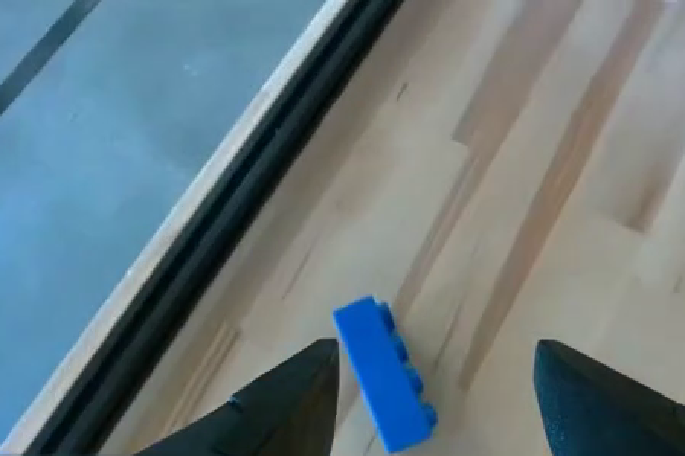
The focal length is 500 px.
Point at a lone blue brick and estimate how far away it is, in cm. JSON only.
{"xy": [385, 377], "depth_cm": 20.6}
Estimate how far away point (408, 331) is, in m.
0.24
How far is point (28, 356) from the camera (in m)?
1.19
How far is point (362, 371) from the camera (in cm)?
20.8
